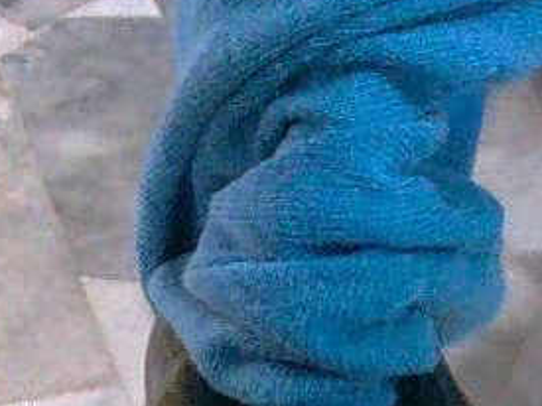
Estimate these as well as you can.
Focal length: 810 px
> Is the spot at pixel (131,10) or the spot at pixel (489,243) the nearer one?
spot at pixel (489,243)
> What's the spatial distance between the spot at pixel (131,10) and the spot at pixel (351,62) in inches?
45.0
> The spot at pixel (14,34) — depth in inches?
45.1
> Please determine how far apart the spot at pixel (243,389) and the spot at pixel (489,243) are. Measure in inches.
1.0
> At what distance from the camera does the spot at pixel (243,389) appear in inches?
2.5
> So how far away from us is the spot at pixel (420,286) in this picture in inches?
2.6
